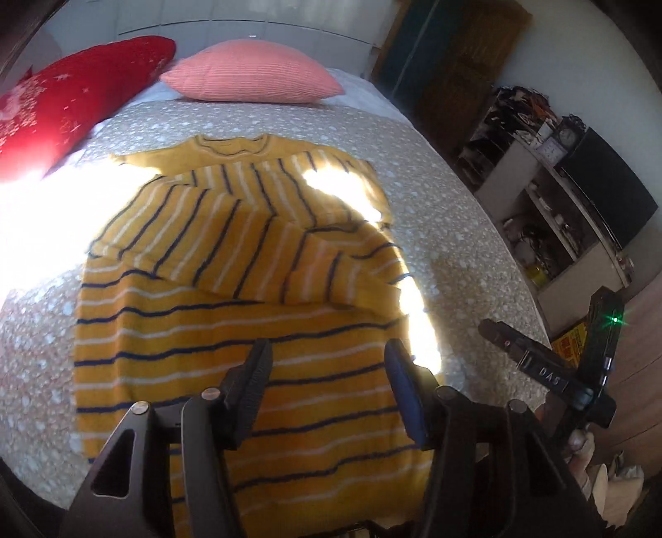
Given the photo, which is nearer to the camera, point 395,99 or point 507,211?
point 507,211

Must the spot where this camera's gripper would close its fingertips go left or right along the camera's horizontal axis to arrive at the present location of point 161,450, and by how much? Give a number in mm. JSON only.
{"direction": "left", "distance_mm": 54}

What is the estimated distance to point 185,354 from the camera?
6.82 inches

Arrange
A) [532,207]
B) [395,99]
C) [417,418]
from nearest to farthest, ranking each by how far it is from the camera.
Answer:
[417,418]
[532,207]
[395,99]

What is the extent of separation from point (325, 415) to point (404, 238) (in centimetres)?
25.0

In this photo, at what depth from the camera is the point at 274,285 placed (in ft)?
0.744

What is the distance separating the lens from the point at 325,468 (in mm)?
151

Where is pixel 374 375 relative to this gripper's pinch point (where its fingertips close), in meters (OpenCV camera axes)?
(0.040, 0.049, 0.075)

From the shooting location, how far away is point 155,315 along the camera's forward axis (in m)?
0.179

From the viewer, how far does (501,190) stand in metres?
1.413

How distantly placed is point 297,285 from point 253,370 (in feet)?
0.453

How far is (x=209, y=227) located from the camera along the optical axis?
0.236 m

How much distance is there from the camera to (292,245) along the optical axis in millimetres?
247

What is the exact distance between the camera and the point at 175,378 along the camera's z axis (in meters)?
0.160

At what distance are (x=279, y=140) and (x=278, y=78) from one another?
0.729 feet

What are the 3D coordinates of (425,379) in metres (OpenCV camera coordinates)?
(0.036, 0.037, 0.084)

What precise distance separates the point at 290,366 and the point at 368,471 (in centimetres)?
10.8

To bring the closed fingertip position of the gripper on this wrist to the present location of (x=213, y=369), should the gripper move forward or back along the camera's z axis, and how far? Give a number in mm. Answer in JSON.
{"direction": "forward", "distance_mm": 43}

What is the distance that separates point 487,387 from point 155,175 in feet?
1.678

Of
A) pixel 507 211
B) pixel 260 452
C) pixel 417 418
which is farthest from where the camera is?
pixel 507 211

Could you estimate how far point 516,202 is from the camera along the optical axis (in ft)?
4.344

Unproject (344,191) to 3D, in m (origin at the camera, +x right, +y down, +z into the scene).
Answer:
(0.022, -0.117, 0.335)

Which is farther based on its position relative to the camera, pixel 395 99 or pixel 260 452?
pixel 395 99

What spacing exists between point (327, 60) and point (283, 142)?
1903 millimetres

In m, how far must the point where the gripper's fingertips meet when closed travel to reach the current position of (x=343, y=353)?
0.088

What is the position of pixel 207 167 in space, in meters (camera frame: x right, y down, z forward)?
(-0.162, -0.148, 0.293)

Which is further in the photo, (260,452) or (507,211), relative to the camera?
(507,211)
